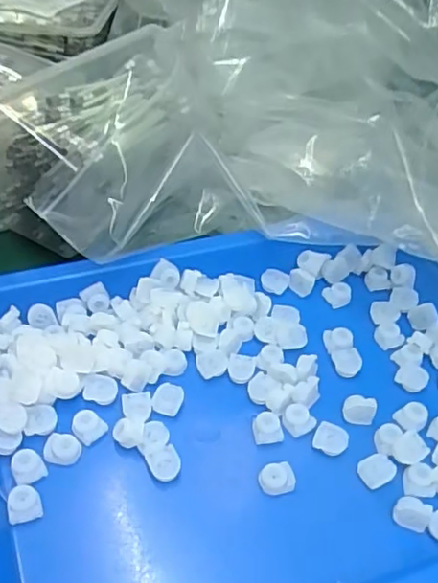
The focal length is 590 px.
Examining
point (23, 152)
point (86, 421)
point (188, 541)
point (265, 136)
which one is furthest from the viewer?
point (265, 136)

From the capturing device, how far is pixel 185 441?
0.32 m

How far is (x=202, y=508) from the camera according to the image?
0.29m

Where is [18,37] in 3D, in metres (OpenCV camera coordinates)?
(-0.175, -0.216, 0.555)

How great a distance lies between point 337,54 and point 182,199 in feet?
0.52

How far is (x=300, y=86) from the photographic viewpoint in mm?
499

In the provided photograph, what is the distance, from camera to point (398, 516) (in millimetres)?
292

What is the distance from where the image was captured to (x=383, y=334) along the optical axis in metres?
0.39

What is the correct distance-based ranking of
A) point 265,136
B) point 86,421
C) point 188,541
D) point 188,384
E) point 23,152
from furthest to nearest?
point 265,136 > point 23,152 > point 188,384 > point 86,421 > point 188,541

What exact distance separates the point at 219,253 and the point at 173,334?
0.07 meters

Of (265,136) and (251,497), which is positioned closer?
(251,497)

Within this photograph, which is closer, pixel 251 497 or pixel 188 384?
pixel 251 497

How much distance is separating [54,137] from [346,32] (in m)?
0.22

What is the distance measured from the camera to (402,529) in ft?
0.95

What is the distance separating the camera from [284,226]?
42.3 centimetres

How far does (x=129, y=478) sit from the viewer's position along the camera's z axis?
306 mm

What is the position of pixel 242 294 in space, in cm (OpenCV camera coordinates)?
(1.5, 0.4, 39.5)

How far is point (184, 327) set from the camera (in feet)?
1.22

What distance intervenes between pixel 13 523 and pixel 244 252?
228 millimetres

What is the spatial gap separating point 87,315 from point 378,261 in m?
0.21

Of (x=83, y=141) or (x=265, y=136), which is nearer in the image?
(x=83, y=141)

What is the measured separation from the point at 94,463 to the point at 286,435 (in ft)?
0.36

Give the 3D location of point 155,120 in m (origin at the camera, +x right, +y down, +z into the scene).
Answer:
(-0.043, -0.114, 0.425)
